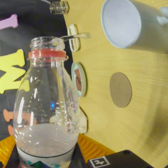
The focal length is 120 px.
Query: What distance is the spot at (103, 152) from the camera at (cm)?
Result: 9.0
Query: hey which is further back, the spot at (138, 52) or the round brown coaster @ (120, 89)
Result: round brown coaster @ (120, 89)
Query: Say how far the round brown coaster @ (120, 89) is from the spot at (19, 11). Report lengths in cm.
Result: 100.1
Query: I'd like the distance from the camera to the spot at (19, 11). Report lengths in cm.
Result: 67.3
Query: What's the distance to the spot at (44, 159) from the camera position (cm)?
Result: 7.6
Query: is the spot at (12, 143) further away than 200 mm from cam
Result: No
